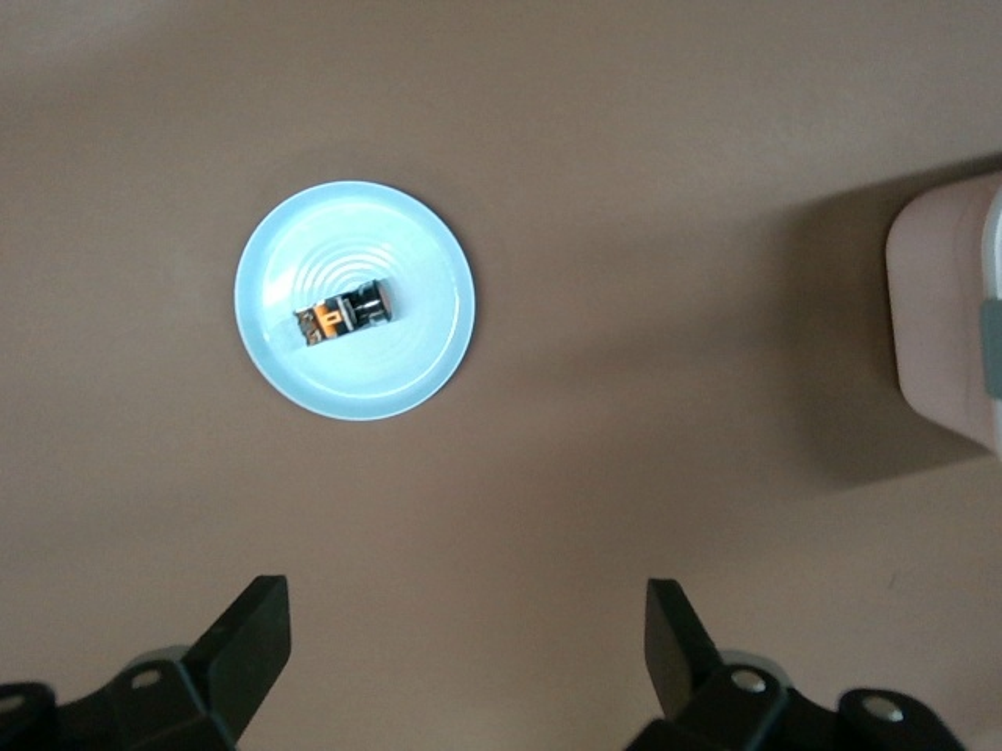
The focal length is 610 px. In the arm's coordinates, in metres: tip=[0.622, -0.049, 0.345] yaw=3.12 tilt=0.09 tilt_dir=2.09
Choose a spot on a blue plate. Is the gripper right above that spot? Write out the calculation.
Blue plate: at (338, 235)
Spot straight below the gripper: (474, 388)
Gap right in the picture ≈ -0.103 m
Gap up in the picture ≈ 0.127 m
Picture right, in the arm's axes = (cos(yaw), sin(yaw)) = (cos(3.12), sin(3.12)) = (-1.000, 0.022)
Picture up, in the arm's axes = (-sin(yaw), cos(yaw)) = (-0.022, -1.000)
Move = gap right * picture right + gap up * picture up = -0.103 * (-1.000, 0.022) + 0.127 * (-0.022, -1.000) = (0.100, -0.129) m
Target = tip + move = (0.622, -0.049) + (0.100, -0.129) = (0.722, -0.178) m
Length of the move = sqrt(0.100^2 + (-0.129)^2) = 0.163 m
Lined up (within 0.02 m)? 0.163 >= 0.02, so no
